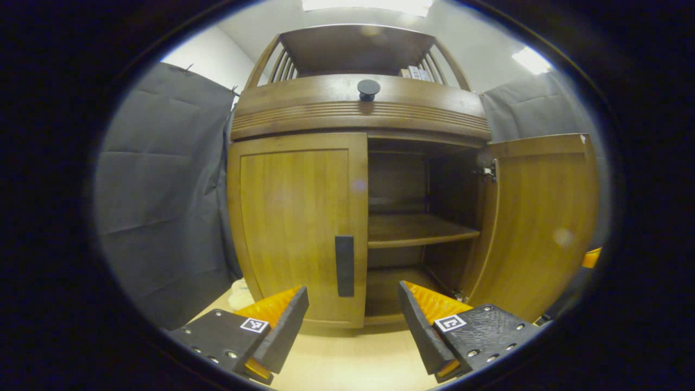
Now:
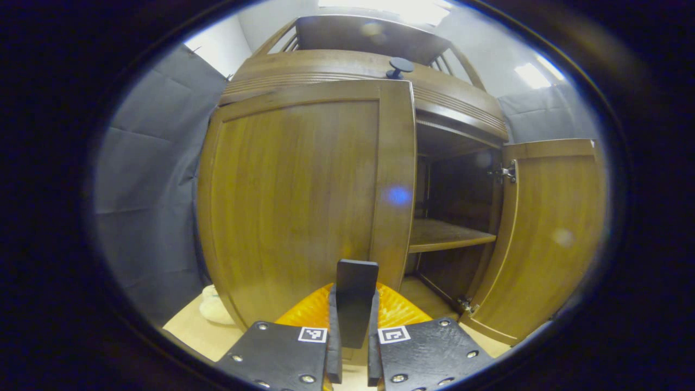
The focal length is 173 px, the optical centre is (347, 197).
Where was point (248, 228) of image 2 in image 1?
[291, 219]
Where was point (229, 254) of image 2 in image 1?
[280, 234]
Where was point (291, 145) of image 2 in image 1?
[310, 175]
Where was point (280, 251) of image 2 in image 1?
[309, 229]
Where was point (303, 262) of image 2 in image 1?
[321, 234]
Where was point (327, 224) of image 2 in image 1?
[331, 214]
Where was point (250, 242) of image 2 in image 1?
[293, 226]
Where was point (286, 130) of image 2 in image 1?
[306, 167]
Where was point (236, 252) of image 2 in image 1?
[284, 232]
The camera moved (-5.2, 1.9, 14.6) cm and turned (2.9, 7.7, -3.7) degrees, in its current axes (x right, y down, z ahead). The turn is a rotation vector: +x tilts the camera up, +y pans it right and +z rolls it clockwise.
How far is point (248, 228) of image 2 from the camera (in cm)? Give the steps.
Same point in image 1: (291, 219)
Lens distortion: too large to triangulate
Estimated depth ≈ 14.8 cm
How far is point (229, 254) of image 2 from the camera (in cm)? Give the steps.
Same point in image 1: (280, 234)
Lens distortion: too large to triangulate
Estimated depth ≈ 14.5 cm
